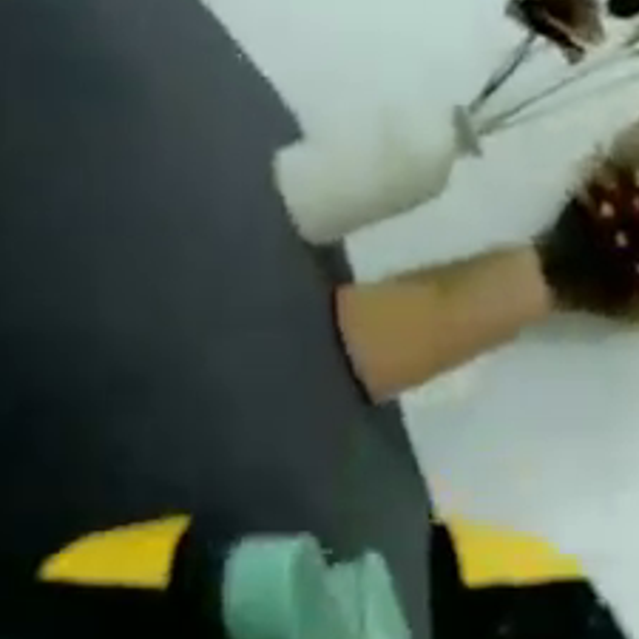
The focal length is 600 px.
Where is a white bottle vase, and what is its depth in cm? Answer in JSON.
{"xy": [347, 180], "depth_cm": 40.1}
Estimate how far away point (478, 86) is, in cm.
56.3
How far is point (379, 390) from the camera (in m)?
0.400
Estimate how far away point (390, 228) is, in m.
0.566
